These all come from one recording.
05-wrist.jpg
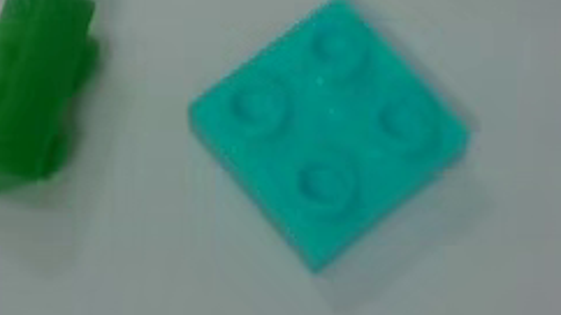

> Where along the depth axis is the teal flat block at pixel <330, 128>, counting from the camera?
21.6 cm
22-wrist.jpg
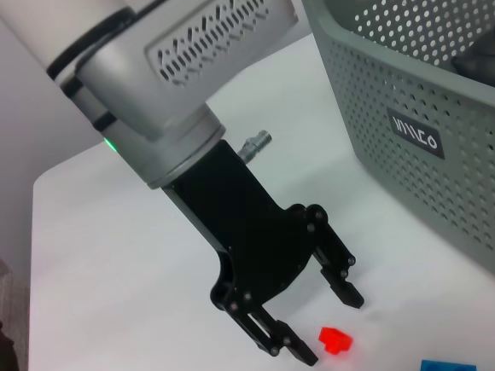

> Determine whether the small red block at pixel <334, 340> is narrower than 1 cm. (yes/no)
no
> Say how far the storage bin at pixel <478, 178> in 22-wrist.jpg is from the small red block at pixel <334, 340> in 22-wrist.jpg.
14.3 cm
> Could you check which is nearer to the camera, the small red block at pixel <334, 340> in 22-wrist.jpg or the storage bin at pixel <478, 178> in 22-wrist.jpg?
the storage bin
